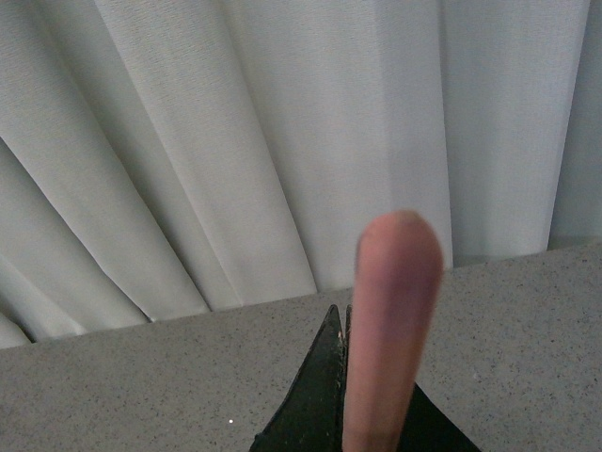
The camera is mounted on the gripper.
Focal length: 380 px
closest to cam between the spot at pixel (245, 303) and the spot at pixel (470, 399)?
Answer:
the spot at pixel (470, 399)
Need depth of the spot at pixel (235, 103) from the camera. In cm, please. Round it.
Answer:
approx. 32 centimetres
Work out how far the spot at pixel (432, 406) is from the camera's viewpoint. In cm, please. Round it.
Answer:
approx. 7 centimetres
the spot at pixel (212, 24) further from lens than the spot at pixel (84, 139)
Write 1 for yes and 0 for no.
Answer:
0
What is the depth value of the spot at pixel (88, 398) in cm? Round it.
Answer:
approx. 43 centimetres
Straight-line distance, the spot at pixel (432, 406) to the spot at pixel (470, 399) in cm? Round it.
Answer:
approx. 31 centimetres
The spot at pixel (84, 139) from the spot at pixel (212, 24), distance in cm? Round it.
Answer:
approx. 15 centimetres
